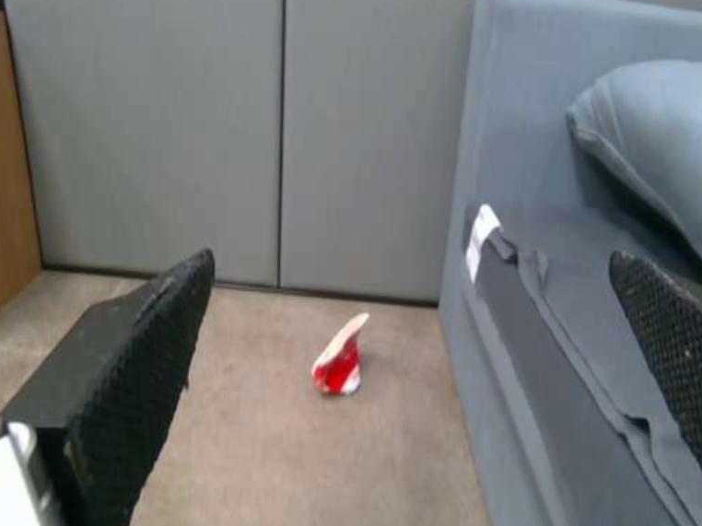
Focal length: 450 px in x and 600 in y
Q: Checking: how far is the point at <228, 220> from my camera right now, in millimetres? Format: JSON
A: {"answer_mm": 1148}
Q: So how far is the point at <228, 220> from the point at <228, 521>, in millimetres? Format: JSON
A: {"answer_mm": 639}
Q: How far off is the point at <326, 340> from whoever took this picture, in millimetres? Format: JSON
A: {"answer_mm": 1007}
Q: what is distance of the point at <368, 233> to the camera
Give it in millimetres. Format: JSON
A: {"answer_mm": 1152}
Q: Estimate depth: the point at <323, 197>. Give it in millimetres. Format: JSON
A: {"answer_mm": 1123}
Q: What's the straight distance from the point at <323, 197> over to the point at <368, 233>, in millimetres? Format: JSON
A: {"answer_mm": 134}
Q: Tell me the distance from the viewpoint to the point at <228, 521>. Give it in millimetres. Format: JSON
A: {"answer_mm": 633}
